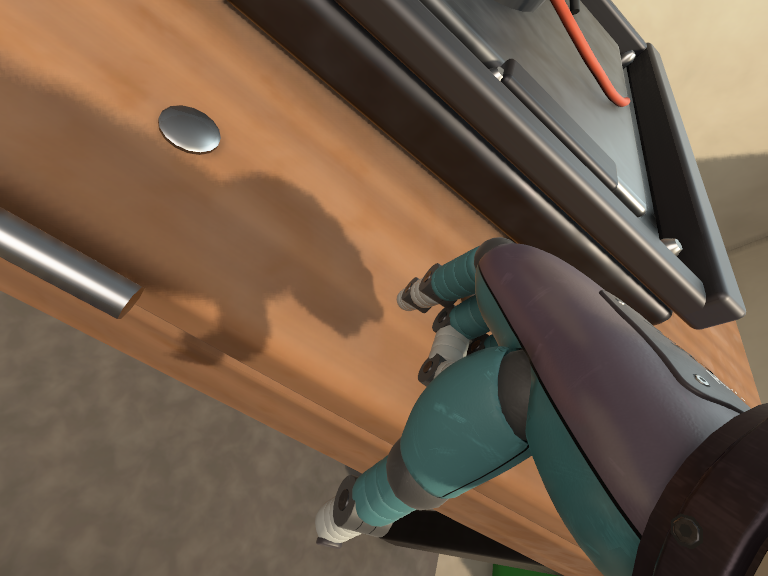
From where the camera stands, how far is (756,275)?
7.920 ft

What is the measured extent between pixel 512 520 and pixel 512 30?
0.434 metres

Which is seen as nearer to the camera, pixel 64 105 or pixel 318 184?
pixel 64 105

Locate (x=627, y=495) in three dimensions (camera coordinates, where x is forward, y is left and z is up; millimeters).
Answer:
(64, -40, -34)

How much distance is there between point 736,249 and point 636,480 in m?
3.450

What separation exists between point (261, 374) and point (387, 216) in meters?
0.139

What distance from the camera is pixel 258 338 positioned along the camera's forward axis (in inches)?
7.95

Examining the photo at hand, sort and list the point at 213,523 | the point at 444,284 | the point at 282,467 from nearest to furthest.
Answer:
the point at 444,284 < the point at 213,523 < the point at 282,467

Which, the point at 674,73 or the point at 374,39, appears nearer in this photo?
the point at 374,39

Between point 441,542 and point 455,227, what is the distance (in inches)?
28.53

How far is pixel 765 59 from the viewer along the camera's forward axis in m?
1.862

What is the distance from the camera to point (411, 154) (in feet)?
1.072

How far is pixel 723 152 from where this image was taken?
2.211 metres

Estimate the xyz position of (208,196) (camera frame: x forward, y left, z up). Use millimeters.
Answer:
(213, 96, 50)

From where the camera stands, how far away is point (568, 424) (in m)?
0.076

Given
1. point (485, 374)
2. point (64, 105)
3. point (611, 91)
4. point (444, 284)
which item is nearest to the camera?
point (485, 374)

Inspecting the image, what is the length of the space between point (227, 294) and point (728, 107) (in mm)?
2804

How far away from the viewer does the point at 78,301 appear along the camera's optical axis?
0.756ft

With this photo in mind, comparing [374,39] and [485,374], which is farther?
[374,39]

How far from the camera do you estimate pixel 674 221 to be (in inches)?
16.56

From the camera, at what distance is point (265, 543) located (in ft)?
2.723

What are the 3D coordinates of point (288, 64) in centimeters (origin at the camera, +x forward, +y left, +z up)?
(29.1, 7.1, 16.6)

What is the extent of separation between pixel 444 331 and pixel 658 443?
0.376ft
